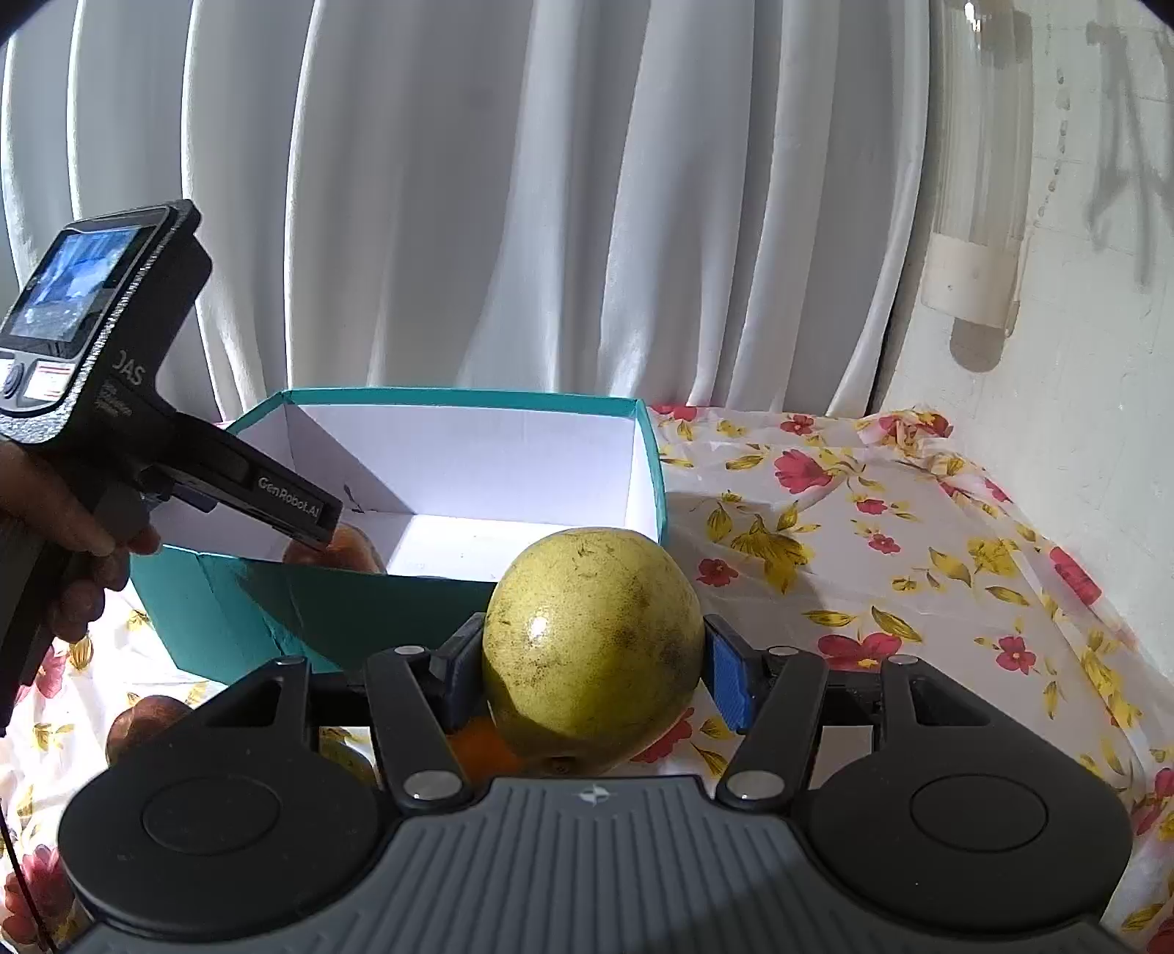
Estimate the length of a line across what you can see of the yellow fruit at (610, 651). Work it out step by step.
True span ≈ 4.8 cm
Edge pixels: (483, 651), (702, 651)
Span in pixels = 702 - 483 = 219 px
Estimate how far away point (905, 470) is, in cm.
54.2
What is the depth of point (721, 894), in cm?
3.9
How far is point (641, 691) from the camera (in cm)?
10.5
